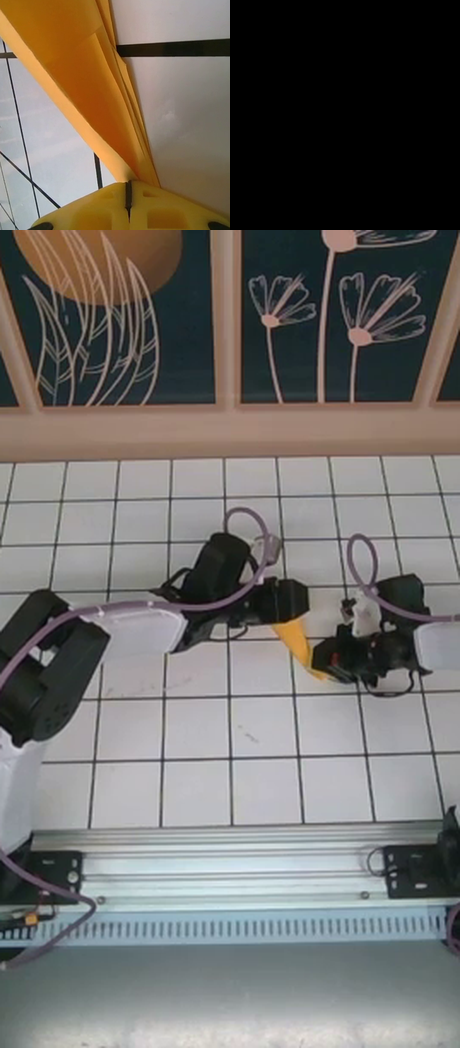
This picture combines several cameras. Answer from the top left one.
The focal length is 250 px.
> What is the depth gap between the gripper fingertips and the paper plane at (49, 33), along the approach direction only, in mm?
8
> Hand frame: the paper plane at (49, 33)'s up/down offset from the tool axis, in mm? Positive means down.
-58
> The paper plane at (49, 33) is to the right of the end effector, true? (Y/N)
N
